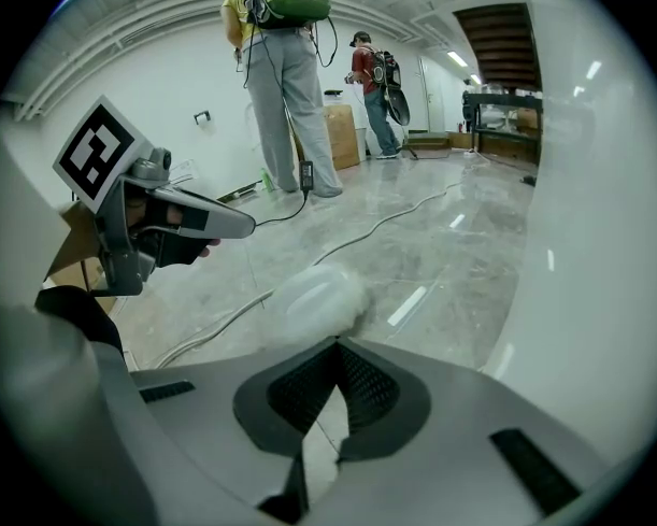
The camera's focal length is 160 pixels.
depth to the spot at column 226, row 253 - 0.55m.
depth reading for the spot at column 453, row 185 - 0.59m.
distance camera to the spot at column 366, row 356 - 0.08m.
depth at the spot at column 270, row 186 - 1.39m.
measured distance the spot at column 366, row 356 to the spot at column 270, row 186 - 1.61m.
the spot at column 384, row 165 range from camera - 1.24m.
